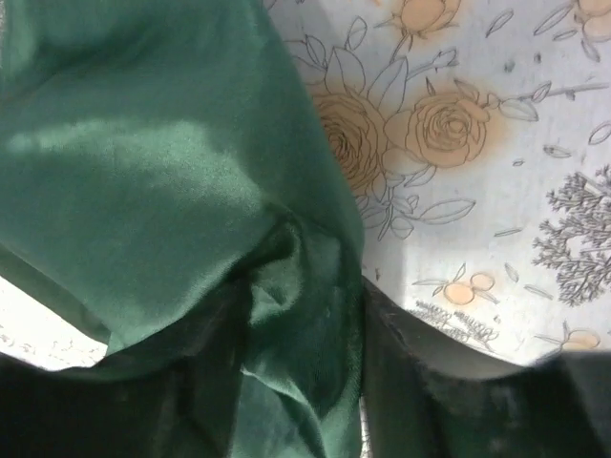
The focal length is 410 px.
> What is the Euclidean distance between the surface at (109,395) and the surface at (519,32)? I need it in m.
0.135 m
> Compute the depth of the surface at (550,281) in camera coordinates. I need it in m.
0.148 m
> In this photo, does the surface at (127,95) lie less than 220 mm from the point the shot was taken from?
yes
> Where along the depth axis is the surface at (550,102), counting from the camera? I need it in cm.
12.4 cm
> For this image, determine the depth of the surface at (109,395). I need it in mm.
45 mm
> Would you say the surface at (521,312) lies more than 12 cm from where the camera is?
yes
